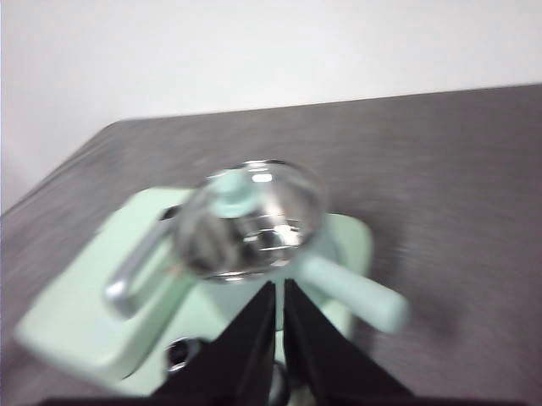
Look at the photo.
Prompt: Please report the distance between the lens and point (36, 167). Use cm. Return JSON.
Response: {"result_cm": 142.0}

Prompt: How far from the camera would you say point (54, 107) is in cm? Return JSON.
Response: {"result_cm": 113.2}

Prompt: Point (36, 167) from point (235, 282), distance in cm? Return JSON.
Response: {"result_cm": 141.2}

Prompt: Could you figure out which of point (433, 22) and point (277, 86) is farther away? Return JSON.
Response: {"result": "point (277, 86)"}

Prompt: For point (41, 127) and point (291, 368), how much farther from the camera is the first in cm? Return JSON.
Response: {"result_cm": 112.0}

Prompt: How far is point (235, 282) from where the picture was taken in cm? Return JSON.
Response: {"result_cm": 31.4}

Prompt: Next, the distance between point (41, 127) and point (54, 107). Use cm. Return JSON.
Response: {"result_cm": 14.2}

